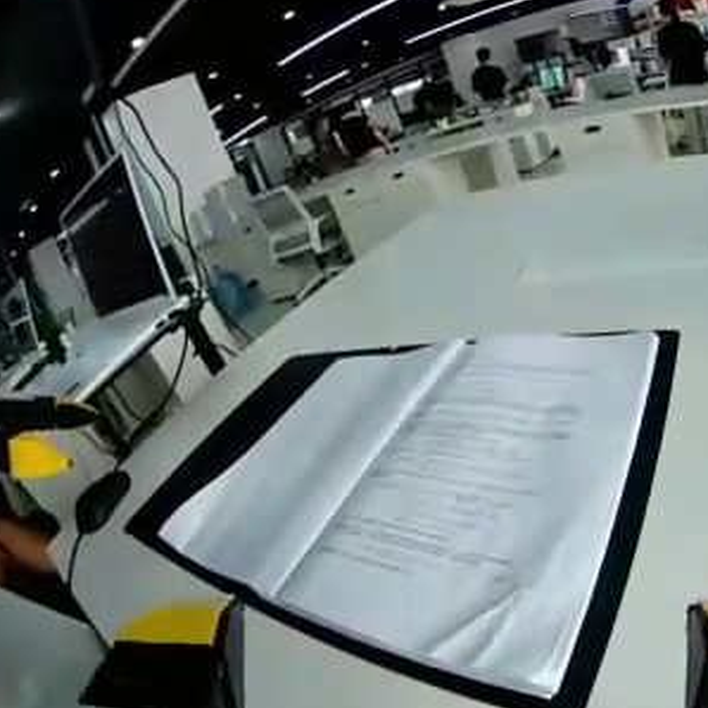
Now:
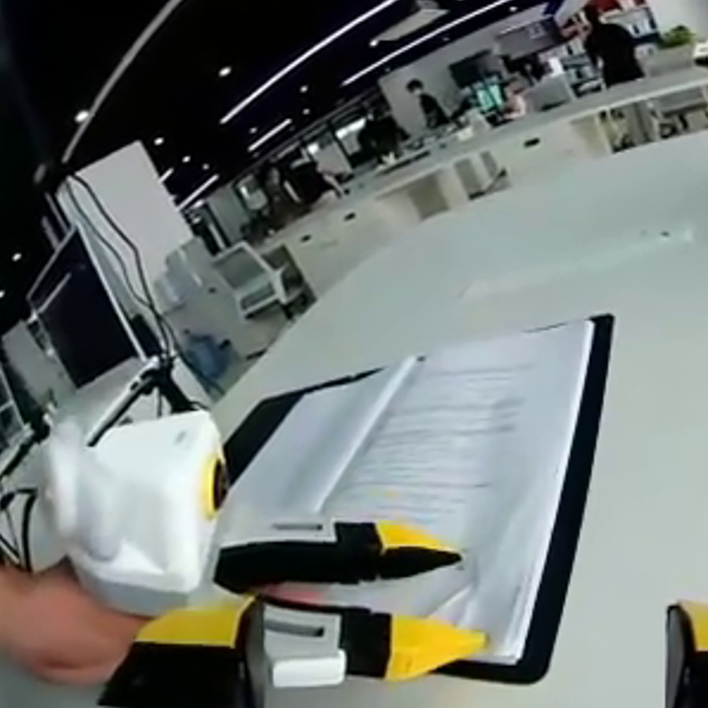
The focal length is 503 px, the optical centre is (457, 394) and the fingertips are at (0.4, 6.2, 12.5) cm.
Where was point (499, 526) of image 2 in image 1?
[547, 543]
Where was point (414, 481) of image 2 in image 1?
[456, 477]
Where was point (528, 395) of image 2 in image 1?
[585, 404]
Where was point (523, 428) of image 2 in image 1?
[578, 439]
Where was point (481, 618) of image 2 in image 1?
[519, 639]
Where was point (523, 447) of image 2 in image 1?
[577, 460]
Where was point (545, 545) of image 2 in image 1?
[594, 572]
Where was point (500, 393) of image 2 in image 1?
[554, 396]
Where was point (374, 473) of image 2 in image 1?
[411, 463]
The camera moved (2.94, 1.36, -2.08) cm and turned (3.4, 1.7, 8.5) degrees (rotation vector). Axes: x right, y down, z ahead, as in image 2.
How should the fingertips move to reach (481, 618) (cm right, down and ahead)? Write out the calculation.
Same point in image 1: (519, 639)
Lens distortion: too large to triangulate
Depth ≈ 22.5 cm
Right of the camera ≈ 1.1 cm
Down from the camera ≈ 10.8 cm
Offset = (right, down, depth) − fingertips = (1.1, 10.8, 22.5) − (0.4, 6.2, 12.5) = (0.7, 4.6, 10.0) cm
Is that point where the fingertips would close? no
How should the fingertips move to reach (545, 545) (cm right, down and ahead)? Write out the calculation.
Same point in image 1: (594, 572)
Lens distortion: too large to triangulate
Depth ≈ 25.0 cm
Right of the camera ≈ 4.5 cm
Down from the camera ≈ 7.8 cm
Offset = (right, down, depth) − fingertips = (4.5, 7.8, 25.0) − (0.4, 6.2, 12.5) = (4.1, 1.6, 12.5) cm
Is that point where the fingertips would close? no
